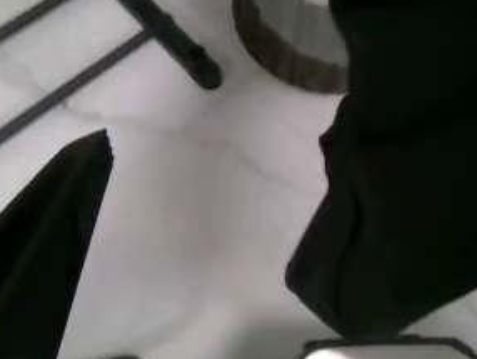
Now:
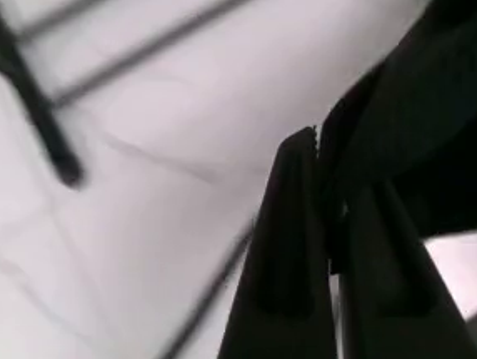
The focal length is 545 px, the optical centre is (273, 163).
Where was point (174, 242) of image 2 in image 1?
out of view
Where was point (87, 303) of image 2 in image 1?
out of view
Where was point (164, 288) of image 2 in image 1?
out of view
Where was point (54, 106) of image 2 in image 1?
out of view
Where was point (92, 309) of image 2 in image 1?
out of view
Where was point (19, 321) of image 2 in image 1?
out of view
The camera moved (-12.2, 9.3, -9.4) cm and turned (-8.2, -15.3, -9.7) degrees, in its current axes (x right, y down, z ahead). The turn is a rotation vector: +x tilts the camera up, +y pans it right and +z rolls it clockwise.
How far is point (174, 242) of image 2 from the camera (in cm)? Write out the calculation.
Match in image 1: out of view, so can't triangulate
Depth ≈ 84.3 cm
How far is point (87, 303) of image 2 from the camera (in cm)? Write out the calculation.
Match in image 1: out of view, so can't triangulate
Depth ≈ 83.0 cm
